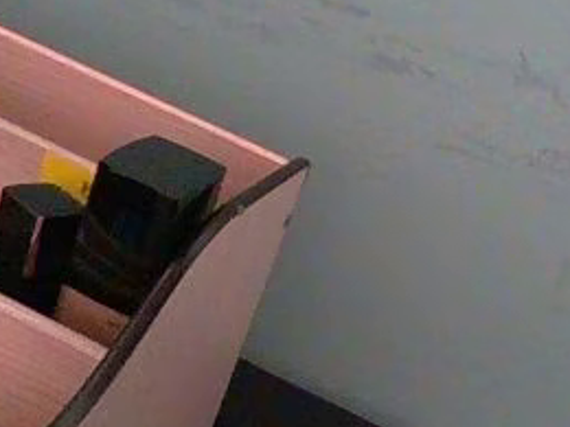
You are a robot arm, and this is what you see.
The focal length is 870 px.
(1) which of pixel (191,404) and pixel (505,421) does the camera see from farther away
1. pixel (191,404)
2. pixel (505,421)
Solution: 2
(2) camera to pixel (264,169) distance pls
1. 31.7 cm
2. 15.8 cm
Solution: 1
(3) Camera-to-pixel (141,9) range?
1. 24.9 cm
2. 8.5 cm
3. 14.5 cm
4. 42.7 cm
Solution: 4
(4) Compute the depth of pixel (522,114) in camera coordinates.
1. 38.1 cm
2. 66.0 cm
Solution: 1
(5) Depth estimate for pixel (185,132), please.
1. 20.1 cm
2. 52.8 cm
3. 85.6 cm
4. 32.6 cm
Solution: 4
(6) Camera distance of pixel (568,353)?
1. 40.1 cm
2. 18.6 cm
Solution: 1
